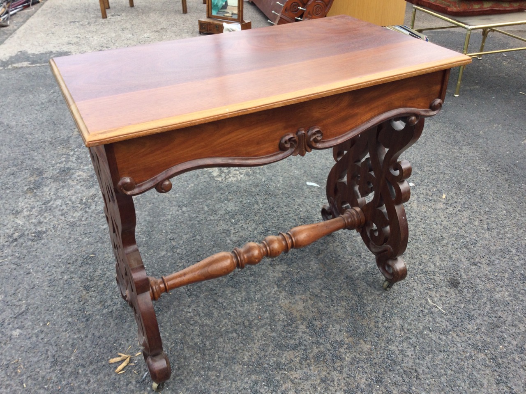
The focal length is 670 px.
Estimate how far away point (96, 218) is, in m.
2.138
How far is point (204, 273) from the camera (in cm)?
166.9
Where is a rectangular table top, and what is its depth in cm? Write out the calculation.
Location: (233, 75)
Opposite edges: (65, 97), (467, 56)
Size in pixels = √((467 − 65)² + (97 − 56)²) = 404 px
Real size ≈ 88.0 cm
Distance = focal length × real size / size in pixels = 670 × 88.0 / 404 = 145.9 cm
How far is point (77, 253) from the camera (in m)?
1.985
